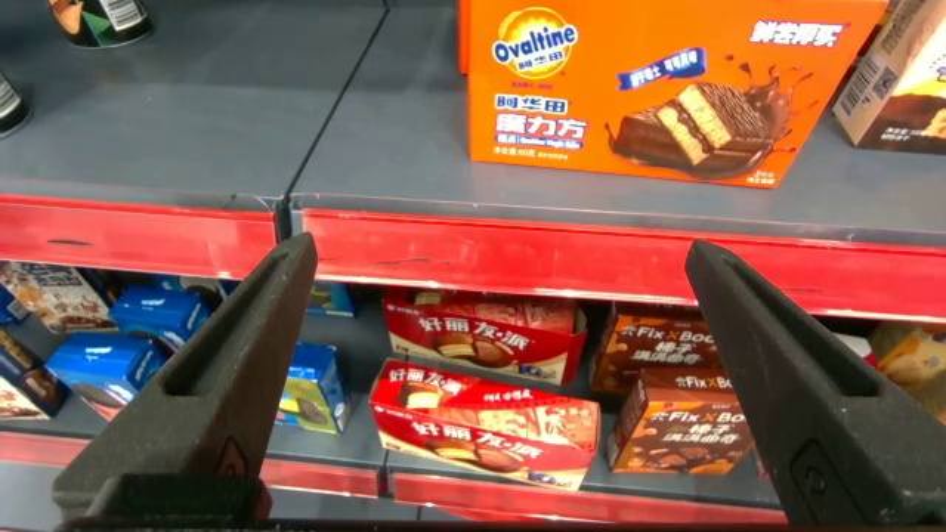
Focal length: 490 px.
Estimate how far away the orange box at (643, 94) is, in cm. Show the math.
Physical size ≈ 17.0 cm
Opposite edges: (467, 94), (832, 94)
Apparent size = 832 − 467 = 365 px
Depth = focal length × physical size ÷ apparent size = 490 × 17.0 ÷ 365 = 22.8 cm
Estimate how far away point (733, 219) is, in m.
0.244
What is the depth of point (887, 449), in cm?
6.7
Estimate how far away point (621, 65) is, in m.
0.225
